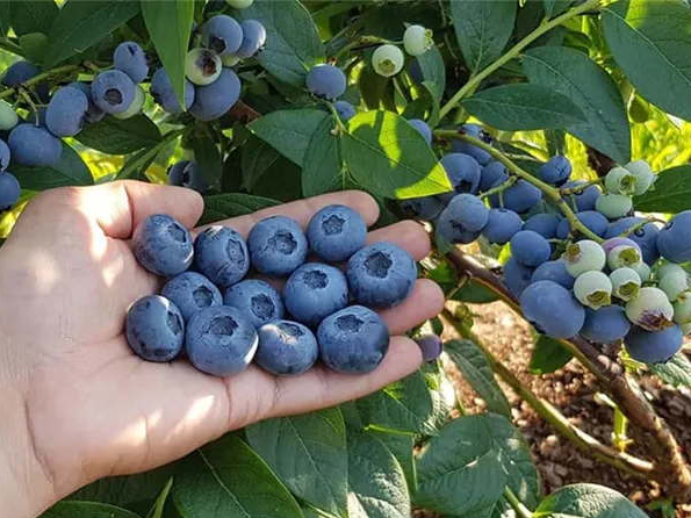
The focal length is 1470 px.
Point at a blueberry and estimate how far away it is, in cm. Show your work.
Position in the image: (221, 340)
Endpoints: (186, 330), (256, 351)
Size in the image = √((256 - 186)² + (351 - 330)²) = 73 px
Actual size ≈ 2.5 cm
Depth = focal length × actual size / size in the image = 1470 × 2.5 / 73 = 50.3 cm
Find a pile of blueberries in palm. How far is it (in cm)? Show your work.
Position in the image: (258, 303)
Endpoints: (130, 308), (411, 289)
Size in the image = √((411 - 130)² + (308 - 289)²) = 282 px
Actual size ≈ 9.9 cm
Depth = focal length × actual size / size in the image = 1470 × 9.9 / 282 = 51.6 cm
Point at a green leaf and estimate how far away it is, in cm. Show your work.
Position in the image: (524, 108)
Endpoints: (462, 103), (582, 112)
Size in the image = √((582 - 462)² + (112 - 103)²) = 120 px
Actual size ≈ 4.3 cm
Depth = focal length × actual size / size in the image = 1470 × 4.3 / 120 = 52.7 cm
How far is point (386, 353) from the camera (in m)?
0.51
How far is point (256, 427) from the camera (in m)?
0.50
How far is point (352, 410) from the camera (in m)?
0.53
